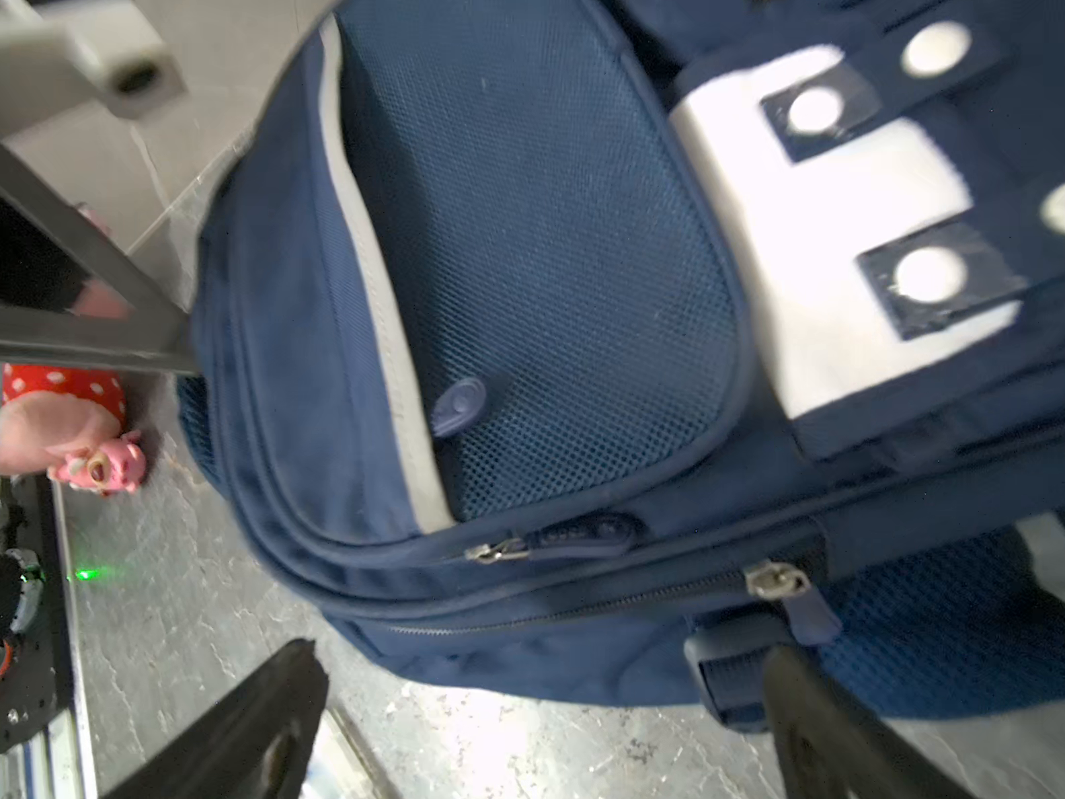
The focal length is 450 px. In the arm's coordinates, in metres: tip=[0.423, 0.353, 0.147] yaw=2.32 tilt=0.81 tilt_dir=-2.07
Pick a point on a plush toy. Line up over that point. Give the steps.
Plush toy: at (74, 432)
Where the gripper would land: (587, 627)
Error right in the image ≈ -0.387 m
Error up in the image ≈ 0.098 m
Image right, in the arm's axes = (cos(yaw), sin(yaw)) = (cos(2.32), sin(2.32)) = (-0.681, 0.732)
Image up, in the arm's axes = (-sin(yaw), cos(yaw)) = (-0.732, -0.681)
Move = error right × image right + error up × image up = -0.387 × (-0.681, 0.732) + 0.098 × (-0.732, -0.681) = (0.192, -0.350) m
Target = tip + move = (0.423, 0.353) + (0.192, -0.350) = (0.615, 0.003) m
Length of the move = √(0.192² + (-0.350)²) = 0.399 m
Lined up already (within 0.02 m)? 0.399 ≥ 0.02, so no
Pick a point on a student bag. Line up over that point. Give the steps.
Student bag: at (553, 280)
Where the gripper would land: (587, 627)
Error right in the image ≈ -0.003 m
Error up in the image ≈ 0.095 m
Image right, in the arm's axes = (cos(yaw), sin(yaw)) = (cos(2.32), sin(2.32)) = (-0.681, 0.732)
Image up, in the arm's axes = (-sin(yaw), cos(yaw)) = (-0.732, -0.681)
Move = error right × image right + error up × image up = -0.003 × (-0.681, 0.732) + 0.095 × (-0.732, -0.681) = (-0.067, -0.067) m
Target = tip + move = (0.423, 0.353) + (-0.067, -0.067) = (0.356, 0.286) m
Length of the move = √((-0.067)² + (-0.067)²) = 0.095 m
Lined up already (within 0.02 m)? 0.095 ≥ 0.02, so no
